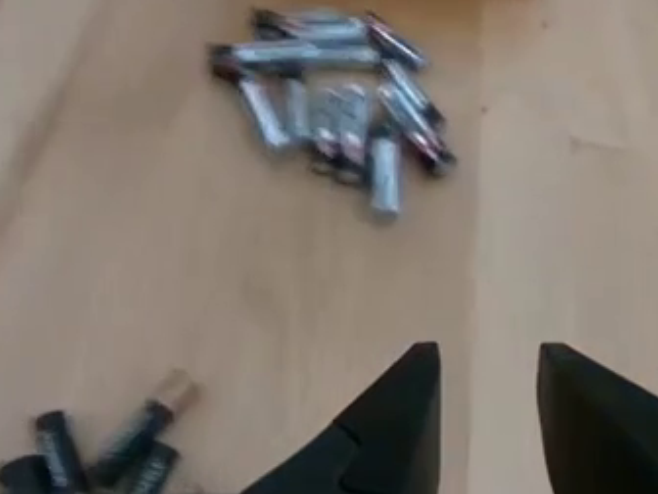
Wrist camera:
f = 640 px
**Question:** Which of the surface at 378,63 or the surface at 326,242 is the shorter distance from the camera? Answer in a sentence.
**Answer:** From the camera's viewpoint, the closer of the surface at 378,63 and the surface at 326,242 is the surface at 326,242.

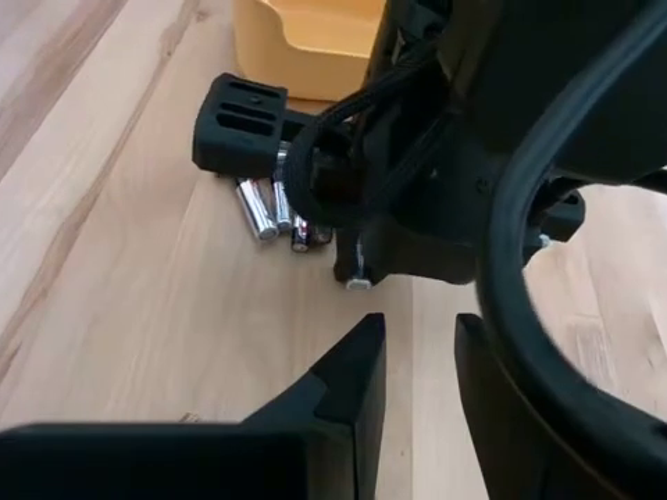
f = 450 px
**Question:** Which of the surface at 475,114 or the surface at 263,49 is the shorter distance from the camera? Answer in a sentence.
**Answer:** From the camera's viewpoint, the closer of the surface at 475,114 and the surface at 263,49 is the surface at 475,114.

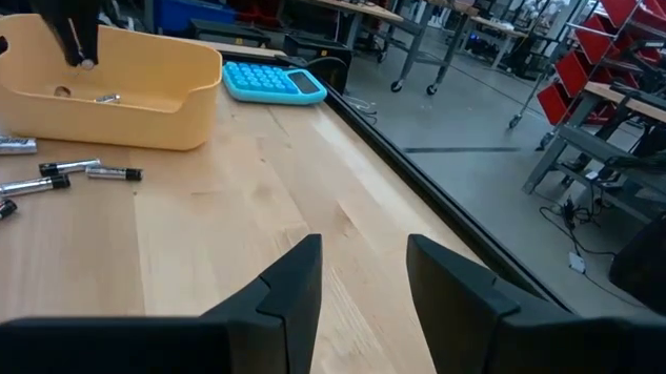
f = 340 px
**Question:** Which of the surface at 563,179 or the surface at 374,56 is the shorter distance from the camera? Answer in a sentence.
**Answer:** From the camera's viewpoint, the closer of the surface at 563,179 and the surface at 374,56 is the surface at 563,179.

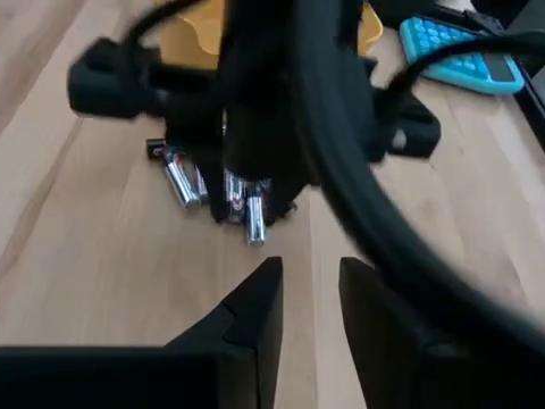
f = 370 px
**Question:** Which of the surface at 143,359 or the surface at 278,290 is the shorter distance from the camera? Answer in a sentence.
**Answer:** From the camera's viewpoint, the closer of the surface at 143,359 and the surface at 278,290 is the surface at 143,359.

